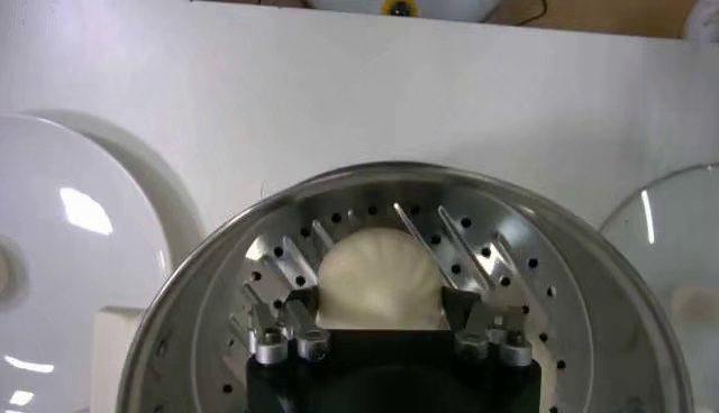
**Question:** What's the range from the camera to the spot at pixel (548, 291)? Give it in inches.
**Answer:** Estimated at 10.0 inches.

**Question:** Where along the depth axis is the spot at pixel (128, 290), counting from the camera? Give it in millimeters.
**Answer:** 393 millimeters.

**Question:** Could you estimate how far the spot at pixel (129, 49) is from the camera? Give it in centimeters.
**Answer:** It's roughly 37.0 centimeters from the lens.

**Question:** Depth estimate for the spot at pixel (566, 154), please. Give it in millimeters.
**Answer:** I'd say 382 millimeters.

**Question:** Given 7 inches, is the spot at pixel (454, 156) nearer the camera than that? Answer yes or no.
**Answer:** No

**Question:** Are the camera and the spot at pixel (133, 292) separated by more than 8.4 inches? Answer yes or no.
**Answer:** Yes

